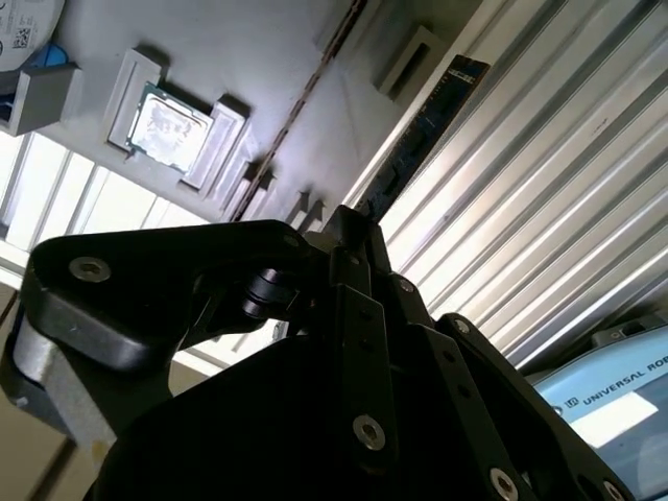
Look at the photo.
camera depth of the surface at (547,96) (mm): 230
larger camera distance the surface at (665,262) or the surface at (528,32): surface at (665,262)
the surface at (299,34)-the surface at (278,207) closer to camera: surface at (299,34)
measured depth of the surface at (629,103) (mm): 232
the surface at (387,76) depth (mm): 216
